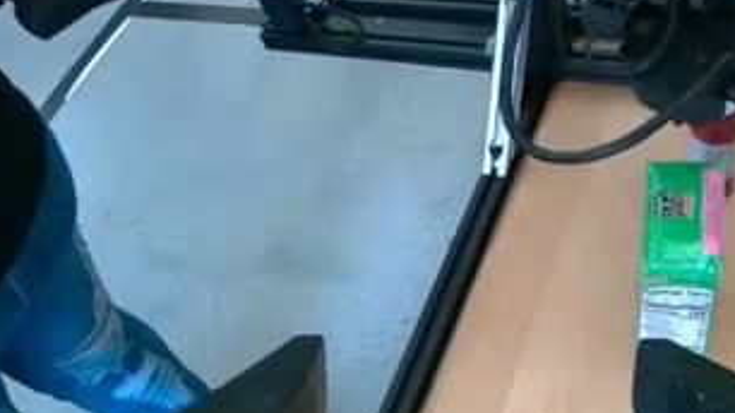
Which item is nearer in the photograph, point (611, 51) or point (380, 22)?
point (611, 51)

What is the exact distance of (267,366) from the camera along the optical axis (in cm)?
9.4

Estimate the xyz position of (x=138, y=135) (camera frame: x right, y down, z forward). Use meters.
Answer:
(-0.606, -0.186, 2.123)

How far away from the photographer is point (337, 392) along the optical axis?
4.856 ft

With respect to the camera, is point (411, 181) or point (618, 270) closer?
point (618, 270)

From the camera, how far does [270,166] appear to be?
6.255 feet

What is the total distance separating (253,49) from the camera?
2208mm

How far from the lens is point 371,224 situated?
1.705 meters

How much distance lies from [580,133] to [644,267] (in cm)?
23.9

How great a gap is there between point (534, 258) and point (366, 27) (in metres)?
0.298

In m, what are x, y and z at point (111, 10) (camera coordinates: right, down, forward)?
(-0.800, -0.613, 2.527)

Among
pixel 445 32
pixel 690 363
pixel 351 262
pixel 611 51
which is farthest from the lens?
pixel 351 262

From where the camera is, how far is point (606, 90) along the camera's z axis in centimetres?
62.3

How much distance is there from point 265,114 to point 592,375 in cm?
163.7

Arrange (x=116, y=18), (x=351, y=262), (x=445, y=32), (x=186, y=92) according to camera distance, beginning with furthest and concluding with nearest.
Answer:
(x=116, y=18)
(x=186, y=92)
(x=351, y=262)
(x=445, y=32)

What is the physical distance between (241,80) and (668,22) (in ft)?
5.947

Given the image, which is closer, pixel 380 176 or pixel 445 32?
pixel 445 32

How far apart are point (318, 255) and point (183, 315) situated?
31.8cm

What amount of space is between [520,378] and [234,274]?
1.296m

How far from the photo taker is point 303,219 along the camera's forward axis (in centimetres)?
177.1

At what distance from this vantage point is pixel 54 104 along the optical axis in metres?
2.322

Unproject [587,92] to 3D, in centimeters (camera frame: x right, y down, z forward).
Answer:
(17.9, -9.2, 62.7)

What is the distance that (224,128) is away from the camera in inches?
80.47
